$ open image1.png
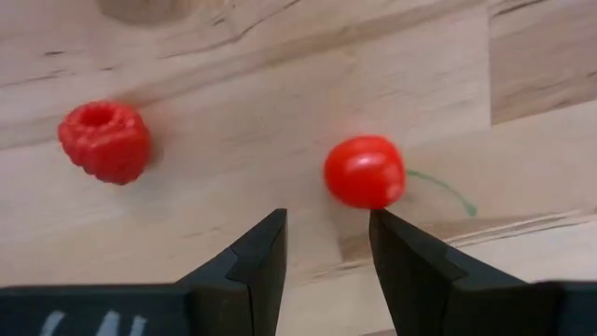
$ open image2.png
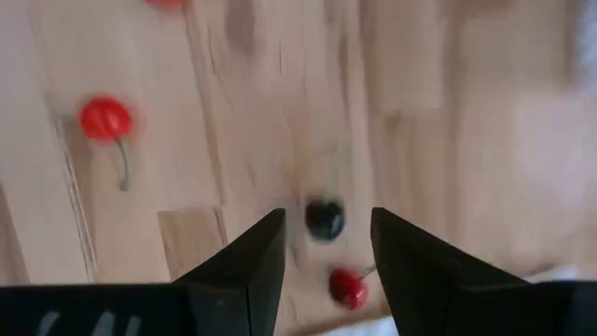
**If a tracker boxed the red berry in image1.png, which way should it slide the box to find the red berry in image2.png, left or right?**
right

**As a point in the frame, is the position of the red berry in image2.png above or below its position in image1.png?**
below

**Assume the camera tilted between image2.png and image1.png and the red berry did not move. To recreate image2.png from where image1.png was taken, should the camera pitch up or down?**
up

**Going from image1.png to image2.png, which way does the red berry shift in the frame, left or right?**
right

